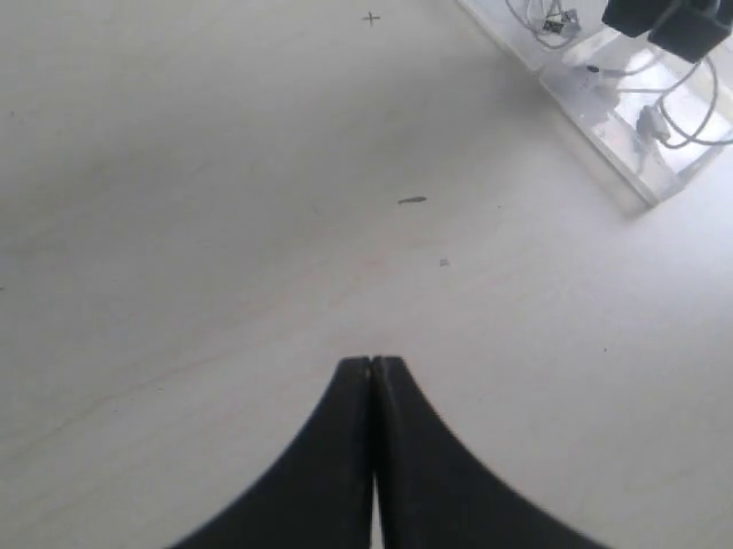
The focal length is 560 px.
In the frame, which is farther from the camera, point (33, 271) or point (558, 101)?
point (558, 101)

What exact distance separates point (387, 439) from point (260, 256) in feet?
0.516

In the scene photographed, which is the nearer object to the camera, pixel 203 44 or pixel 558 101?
pixel 203 44

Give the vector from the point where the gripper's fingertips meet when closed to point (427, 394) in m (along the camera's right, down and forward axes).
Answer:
(0.024, 0.026, 0.107)

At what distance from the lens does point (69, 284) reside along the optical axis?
0.211 meters

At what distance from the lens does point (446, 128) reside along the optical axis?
0.931 feet

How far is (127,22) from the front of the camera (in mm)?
264

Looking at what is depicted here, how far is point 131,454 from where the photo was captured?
19.4 cm

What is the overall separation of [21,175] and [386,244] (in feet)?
0.489

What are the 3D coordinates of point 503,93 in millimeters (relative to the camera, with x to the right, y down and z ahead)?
(74, -84, 303)

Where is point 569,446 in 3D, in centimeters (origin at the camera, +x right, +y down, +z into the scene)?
(8.4, 8.1, 23.2)

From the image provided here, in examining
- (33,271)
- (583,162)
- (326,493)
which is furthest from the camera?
(583,162)

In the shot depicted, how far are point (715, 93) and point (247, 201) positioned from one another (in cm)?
28.7

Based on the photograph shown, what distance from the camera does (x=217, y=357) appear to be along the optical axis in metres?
0.213

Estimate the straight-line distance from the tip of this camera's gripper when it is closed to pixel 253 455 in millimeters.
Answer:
101

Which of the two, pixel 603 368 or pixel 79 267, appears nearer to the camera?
pixel 79 267

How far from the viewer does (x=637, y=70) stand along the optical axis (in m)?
0.332

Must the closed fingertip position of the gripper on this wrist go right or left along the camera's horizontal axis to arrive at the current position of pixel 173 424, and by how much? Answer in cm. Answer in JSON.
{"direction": "left", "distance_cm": 6.9}

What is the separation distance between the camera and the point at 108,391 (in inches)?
7.86

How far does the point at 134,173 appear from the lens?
0.771 feet

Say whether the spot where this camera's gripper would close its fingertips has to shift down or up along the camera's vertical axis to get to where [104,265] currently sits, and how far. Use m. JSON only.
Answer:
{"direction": "up", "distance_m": 0.025}

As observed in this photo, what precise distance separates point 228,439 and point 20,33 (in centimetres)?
19.7

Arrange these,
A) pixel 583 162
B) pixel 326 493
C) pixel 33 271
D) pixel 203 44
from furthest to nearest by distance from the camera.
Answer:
pixel 583 162 > pixel 203 44 > pixel 33 271 > pixel 326 493

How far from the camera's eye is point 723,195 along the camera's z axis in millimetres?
311

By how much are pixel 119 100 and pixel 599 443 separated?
0.250 metres

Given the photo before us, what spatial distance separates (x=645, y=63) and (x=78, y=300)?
0.325 meters

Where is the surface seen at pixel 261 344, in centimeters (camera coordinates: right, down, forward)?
(-4.0, 3.7, 21.9)
